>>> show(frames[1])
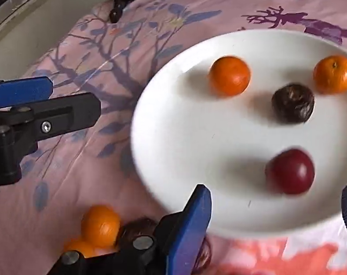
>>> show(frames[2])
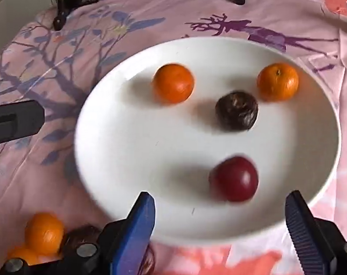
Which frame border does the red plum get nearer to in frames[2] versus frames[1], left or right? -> left
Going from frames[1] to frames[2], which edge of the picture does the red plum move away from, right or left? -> right
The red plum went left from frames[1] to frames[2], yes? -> yes
